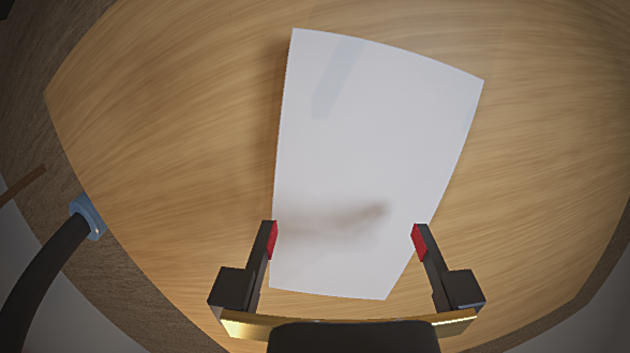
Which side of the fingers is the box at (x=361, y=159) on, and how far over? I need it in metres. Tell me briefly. Close to 0.011 m to the right.
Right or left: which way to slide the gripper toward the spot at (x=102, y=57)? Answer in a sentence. That's left.
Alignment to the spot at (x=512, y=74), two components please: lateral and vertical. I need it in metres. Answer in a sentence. 0.182 m to the right and 0.122 m up should do it.
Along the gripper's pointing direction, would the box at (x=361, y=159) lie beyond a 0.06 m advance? no
